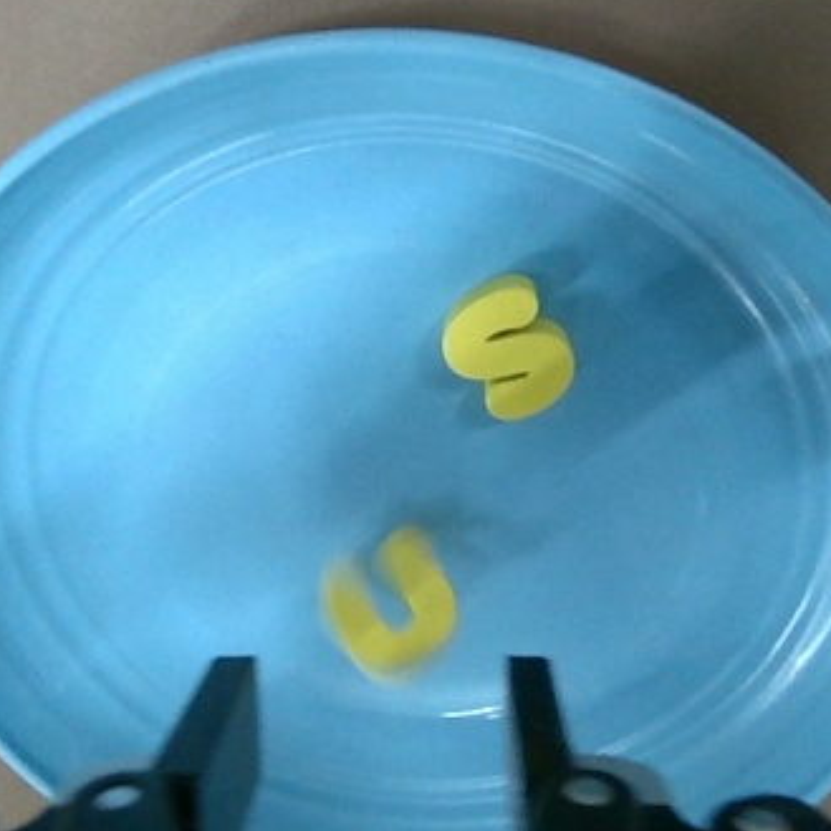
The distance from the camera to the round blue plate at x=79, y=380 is 7.2 inches.
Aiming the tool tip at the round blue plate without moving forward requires 2.2 inches left and 2.1 inches up.
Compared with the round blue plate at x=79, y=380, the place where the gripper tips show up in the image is lower.
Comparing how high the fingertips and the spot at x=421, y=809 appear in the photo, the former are higher.
